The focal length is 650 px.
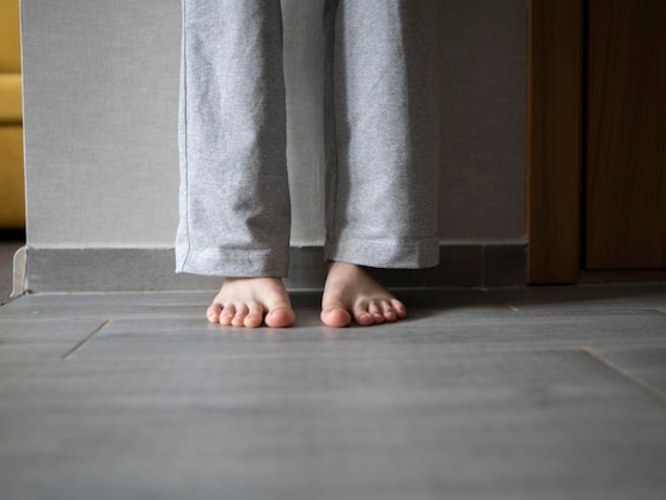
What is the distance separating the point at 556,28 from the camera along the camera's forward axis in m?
1.12

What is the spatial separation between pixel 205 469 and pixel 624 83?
1038 mm

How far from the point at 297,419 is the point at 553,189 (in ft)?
2.62

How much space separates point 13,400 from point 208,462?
23cm

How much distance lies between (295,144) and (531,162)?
0.41 m

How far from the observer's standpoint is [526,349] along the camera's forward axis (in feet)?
2.31

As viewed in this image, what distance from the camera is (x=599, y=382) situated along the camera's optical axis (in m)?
0.59

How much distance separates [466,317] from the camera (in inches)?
34.9

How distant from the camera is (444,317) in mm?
888

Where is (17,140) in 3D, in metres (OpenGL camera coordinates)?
(-1.06, 0.37, -2.21)

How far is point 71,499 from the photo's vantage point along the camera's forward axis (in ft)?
1.28

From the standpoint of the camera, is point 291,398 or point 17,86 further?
point 17,86

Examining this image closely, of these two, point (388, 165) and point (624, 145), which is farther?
point (624, 145)

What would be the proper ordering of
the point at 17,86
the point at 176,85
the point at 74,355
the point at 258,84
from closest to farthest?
the point at 74,355
the point at 258,84
the point at 176,85
the point at 17,86

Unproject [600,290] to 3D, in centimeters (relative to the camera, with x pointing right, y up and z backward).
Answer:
(46, -7, -112)

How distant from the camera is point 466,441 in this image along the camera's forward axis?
46 centimetres

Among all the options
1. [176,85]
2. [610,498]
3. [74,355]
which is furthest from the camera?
[176,85]

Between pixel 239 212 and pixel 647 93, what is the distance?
778 millimetres

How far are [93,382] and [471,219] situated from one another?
74 centimetres

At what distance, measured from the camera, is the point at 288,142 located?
43.2 inches

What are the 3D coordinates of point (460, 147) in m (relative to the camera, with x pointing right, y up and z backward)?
(0.22, 0.18, -1.13)

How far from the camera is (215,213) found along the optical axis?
869 mm

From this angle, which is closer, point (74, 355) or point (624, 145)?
point (74, 355)
